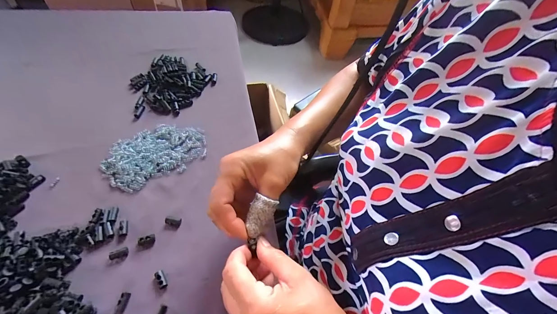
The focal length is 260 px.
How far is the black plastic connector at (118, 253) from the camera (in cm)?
29.6
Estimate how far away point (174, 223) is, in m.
0.320
